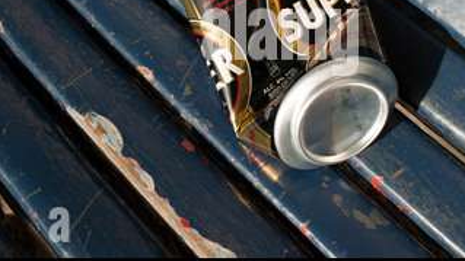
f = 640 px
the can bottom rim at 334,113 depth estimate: 11.6 inches
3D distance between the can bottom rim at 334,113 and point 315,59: 1.1 inches
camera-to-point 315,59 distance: 11.3 inches
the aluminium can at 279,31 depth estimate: 11.5 inches
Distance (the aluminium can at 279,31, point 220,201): 3.8 inches
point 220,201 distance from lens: 12.7 inches
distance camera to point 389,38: 13.2 inches
